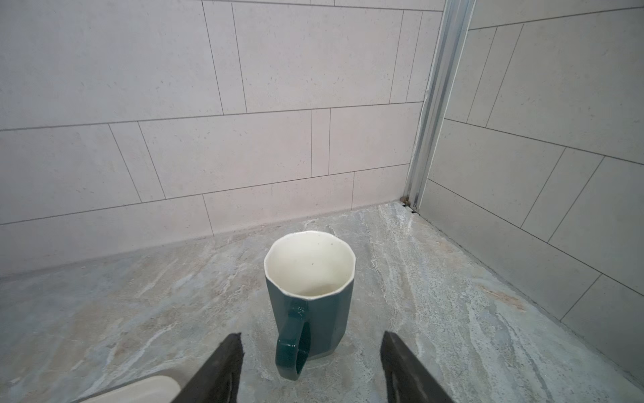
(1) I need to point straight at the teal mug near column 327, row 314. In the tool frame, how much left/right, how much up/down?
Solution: 0.6 inches right, 2.5 inches down
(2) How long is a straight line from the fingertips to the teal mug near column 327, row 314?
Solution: roughly 3.8 inches
